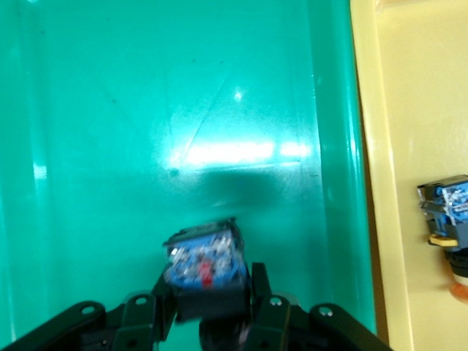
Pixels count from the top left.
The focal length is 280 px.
- How does the arm need to move the fingertips, in the gripper frame, to reach the yellow tray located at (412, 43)?
- Right 5.3 in, then up 5.8 in, then forward 1.9 in
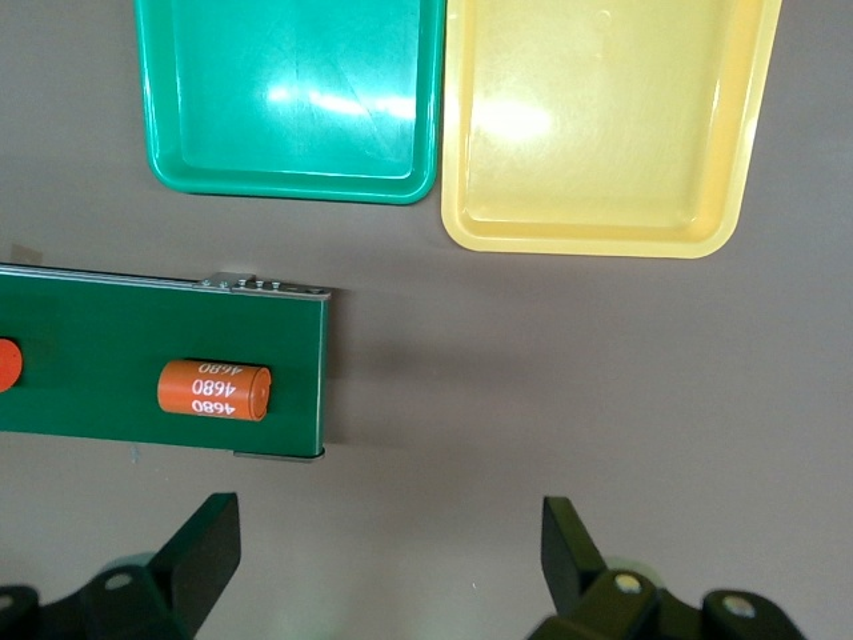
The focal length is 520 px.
- How does the arm need to move the fingertips, in the gripper frame, to reach the yellow tray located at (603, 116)?
- Right 6.6 in, then up 8.2 in, then forward 12.5 in
